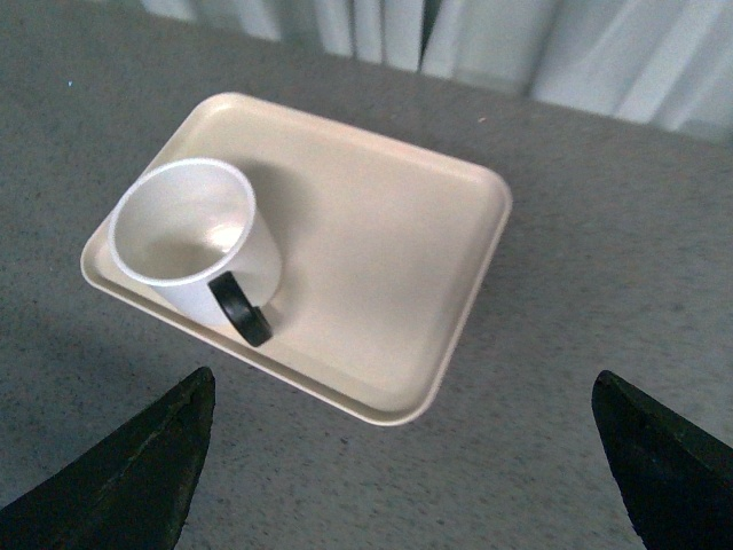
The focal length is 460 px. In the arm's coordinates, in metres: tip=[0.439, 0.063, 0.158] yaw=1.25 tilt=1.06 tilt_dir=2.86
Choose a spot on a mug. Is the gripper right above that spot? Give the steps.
Mug: at (189, 235)
Spot straight below the gripper: (402, 490)
Gap right in the picture: about -0.162 m
Gap up in the picture: about 0.179 m
Picture right, in the arm's axes = (cos(yaw), sin(yaw)) = (cos(1.25), sin(1.25)) = (0.315, 0.949)
Picture up, in the arm's axes = (-sin(yaw), cos(yaw)) = (-0.949, 0.315)
Move = gap right * picture right + gap up * picture up = -0.162 * (0.315, 0.949) + 0.179 * (-0.949, 0.315) = (-0.221, -0.097) m
New position = tip + move = (0.439, 0.063) + (-0.221, -0.097) = (0.218, -0.034) m
Distance to move = sqrt((-0.221)^2 + (-0.097)^2) = 0.241 m
Lined up (within 0.02 m)? 0.241 >= 0.02, so no
